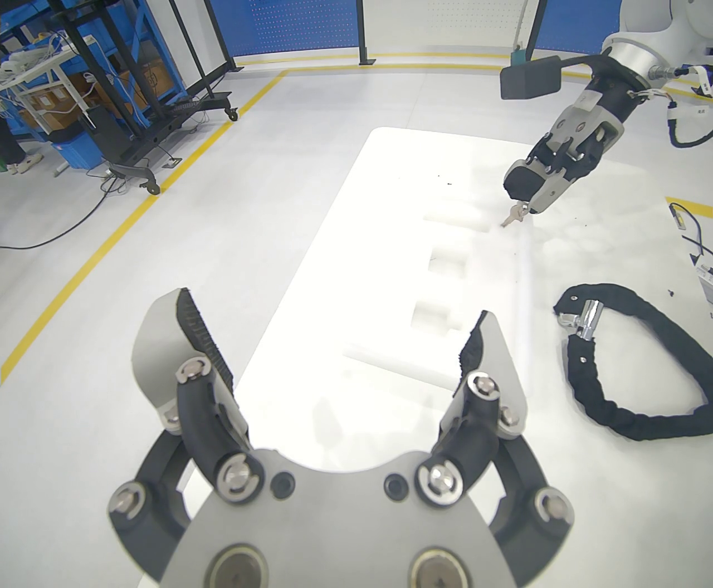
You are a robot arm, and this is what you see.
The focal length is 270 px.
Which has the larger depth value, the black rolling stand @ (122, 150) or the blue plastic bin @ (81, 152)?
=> blue plastic bin
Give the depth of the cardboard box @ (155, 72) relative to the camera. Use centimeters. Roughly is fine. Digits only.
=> 216
